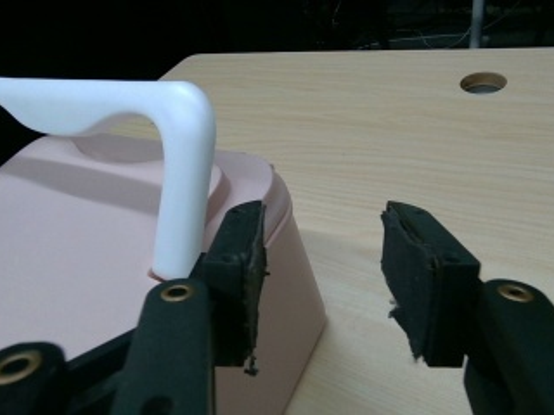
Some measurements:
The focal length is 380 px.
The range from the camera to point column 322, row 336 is 27.3 cm.
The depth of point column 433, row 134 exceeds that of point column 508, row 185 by 7.2 cm.
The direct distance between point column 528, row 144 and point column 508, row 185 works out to 6.0 cm.
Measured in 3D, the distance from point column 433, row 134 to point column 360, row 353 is 24.8 cm.
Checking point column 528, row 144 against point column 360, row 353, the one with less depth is point column 360, row 353.
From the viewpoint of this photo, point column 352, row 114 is 45.5 cm away.
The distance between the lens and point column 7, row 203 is 22.6 cm.
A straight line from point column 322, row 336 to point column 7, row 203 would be 22.0 cm long.
